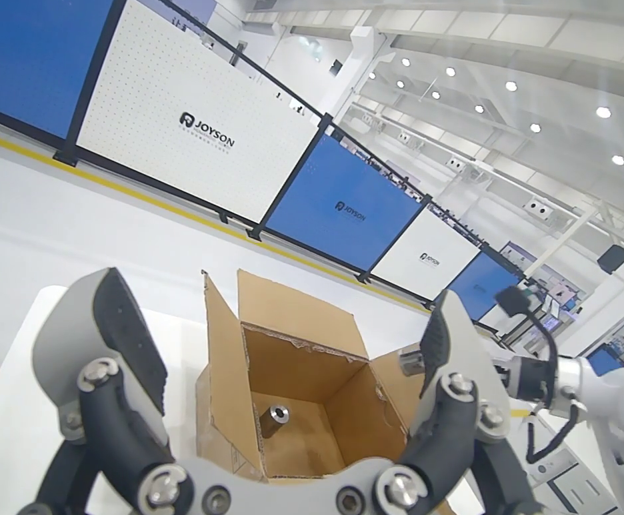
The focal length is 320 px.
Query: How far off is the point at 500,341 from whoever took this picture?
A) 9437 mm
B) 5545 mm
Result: B
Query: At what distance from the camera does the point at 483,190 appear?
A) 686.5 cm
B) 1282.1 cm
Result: A
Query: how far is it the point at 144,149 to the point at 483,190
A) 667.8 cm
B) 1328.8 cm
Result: A
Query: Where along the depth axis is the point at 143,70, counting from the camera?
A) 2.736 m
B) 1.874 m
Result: B
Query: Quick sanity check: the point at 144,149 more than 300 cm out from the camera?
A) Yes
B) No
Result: B
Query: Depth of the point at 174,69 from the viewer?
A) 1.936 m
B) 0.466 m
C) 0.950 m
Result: A
